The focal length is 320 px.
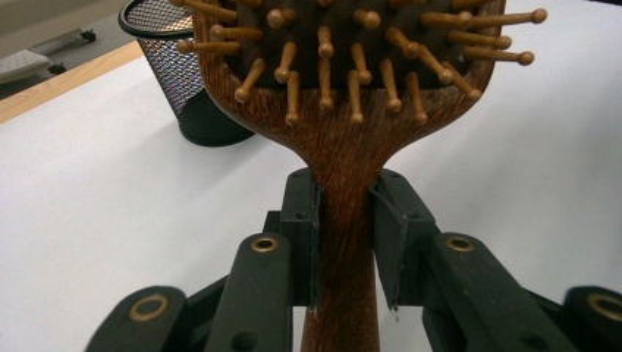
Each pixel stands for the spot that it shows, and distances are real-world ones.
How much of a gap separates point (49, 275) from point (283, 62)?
0.22 metres

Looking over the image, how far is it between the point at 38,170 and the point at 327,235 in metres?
0.29

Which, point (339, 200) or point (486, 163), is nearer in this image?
point (339, 200)

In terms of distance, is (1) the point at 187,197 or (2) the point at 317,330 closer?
(2) the point at 317,330

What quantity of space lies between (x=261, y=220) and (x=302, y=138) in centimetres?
14.2

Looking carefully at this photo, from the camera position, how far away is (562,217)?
196mm

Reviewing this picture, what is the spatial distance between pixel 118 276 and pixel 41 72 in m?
1.83

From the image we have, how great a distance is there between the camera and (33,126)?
0.991 ft

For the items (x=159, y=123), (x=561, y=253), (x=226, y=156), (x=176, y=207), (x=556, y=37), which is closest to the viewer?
(x=561, y=253)

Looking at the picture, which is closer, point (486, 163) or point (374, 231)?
point (374, 231)

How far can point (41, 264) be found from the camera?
0.676 feet

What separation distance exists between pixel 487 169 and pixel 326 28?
7.75 inches

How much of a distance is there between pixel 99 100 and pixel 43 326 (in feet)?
0.74

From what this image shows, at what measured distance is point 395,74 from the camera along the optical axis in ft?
0.26

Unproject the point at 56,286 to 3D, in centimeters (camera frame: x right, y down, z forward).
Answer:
(-15.8, 6.9, 19.5)

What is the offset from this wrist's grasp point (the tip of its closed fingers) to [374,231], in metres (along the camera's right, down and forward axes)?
(0.008, 0.008, -0.026)

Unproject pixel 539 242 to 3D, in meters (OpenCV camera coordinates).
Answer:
(0.135, 0.040, 0.187)

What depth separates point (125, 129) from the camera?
0.945 feet

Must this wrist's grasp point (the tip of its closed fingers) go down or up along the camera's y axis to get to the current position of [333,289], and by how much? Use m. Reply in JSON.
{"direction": "down", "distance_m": 0.023}

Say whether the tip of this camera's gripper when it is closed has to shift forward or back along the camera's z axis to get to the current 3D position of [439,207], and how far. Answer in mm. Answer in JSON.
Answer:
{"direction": "forward", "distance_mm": 95}

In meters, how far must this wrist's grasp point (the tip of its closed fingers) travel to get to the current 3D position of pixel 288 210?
0.04

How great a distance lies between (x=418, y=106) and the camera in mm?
78

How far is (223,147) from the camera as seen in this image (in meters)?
0.26

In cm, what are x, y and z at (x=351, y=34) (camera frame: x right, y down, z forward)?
(1.0, -3.4, 7.6)

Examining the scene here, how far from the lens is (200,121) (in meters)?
0.25

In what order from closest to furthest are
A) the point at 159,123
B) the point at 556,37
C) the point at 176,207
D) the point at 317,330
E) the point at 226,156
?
1. the point at 317,330
2. the point at 176,207
3. the point at 226,156
4. the point at 159,123
5. the point at 556,37

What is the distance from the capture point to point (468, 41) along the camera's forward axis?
76mm
